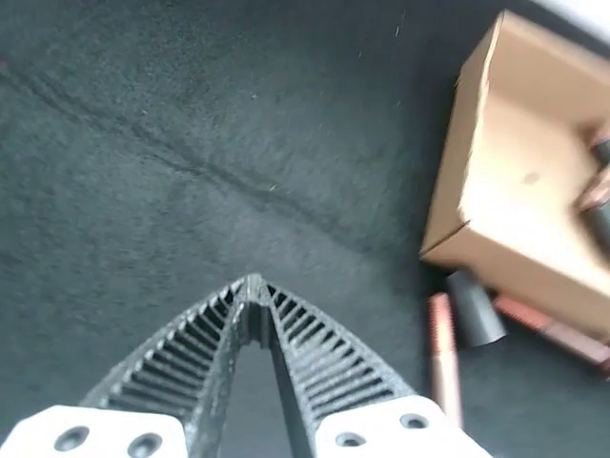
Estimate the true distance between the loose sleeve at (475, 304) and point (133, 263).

The Euclidean distance from the loose sleeve at (475, 304) to point (133, 263) measures 17.2 cm.

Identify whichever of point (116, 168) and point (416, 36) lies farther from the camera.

Measured from the camera, the farther of point (116, 168) and point (416, 36) is point (416, 36).

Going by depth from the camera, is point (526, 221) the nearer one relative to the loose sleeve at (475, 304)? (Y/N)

N

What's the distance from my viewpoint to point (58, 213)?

Point (58, 213) lies at roughly 21.2 cm from the camera.

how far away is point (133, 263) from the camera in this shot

As far as I can tell, point (133, 263) is 20.6 cm from the camera.

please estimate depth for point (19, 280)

Point (19, 280) is at a depth of 19.4 cm.

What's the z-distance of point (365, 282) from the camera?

The camera's distance to point (365, 282) comes out to 22.6 cm.

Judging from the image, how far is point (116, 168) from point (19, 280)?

Straight-line distance, point (116, 168) to point (19, 280): 7.0 cm.

